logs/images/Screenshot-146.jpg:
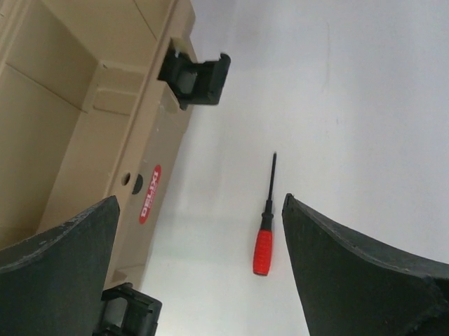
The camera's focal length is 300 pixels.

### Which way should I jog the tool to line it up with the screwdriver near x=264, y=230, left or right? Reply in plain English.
From what I can see, right.

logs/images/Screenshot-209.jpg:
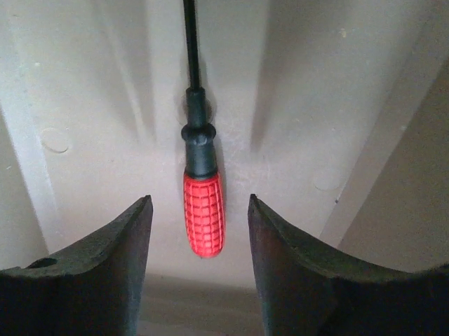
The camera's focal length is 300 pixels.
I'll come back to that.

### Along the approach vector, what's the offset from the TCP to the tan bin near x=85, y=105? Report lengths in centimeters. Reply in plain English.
About 3.6cm along the axis.

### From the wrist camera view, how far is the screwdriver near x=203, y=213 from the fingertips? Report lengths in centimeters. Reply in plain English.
Something like 1.4cm.

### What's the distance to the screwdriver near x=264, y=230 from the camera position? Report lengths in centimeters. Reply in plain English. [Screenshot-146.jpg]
39.3cm, roughly.

